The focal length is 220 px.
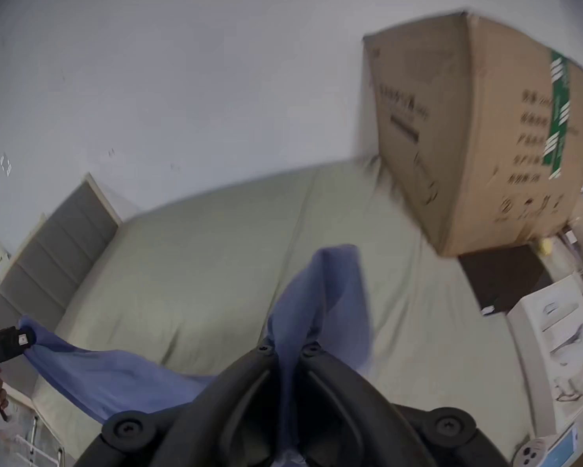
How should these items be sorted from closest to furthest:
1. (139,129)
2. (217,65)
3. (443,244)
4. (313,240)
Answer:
(443,244) < (313,240) < (217,65) < (139,129)

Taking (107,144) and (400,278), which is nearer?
(400,278)

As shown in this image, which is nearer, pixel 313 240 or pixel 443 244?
pixel 443 244

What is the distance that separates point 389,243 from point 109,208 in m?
1.47

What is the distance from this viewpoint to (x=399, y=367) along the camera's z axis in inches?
12.25

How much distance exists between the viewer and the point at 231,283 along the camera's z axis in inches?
21.49

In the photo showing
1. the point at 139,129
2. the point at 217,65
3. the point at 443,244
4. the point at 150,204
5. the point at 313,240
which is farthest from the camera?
the point at 150,204

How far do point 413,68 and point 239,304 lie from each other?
0.68 metres

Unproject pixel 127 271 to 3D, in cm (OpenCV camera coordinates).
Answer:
(-64.6, 14.2, 71.9)

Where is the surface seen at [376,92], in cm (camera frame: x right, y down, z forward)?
(31.4, -52.5, 69.2)

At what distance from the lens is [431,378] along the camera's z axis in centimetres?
27.8

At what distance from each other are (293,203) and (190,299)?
0.44 meters

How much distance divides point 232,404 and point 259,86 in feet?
3.03

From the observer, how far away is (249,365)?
77 mm

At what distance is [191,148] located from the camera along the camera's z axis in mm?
900

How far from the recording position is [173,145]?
0.88 m

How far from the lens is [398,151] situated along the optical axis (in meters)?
0.65

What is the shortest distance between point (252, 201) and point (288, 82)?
47.9 cm

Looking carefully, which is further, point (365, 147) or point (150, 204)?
point (150, 204)

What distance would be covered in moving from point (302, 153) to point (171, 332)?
2.672 ft

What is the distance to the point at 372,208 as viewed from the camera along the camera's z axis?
638 millimetres

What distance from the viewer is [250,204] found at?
32.02 inches

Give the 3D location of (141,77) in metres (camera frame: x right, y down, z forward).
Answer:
(-0.624, -0.669, 0.654)
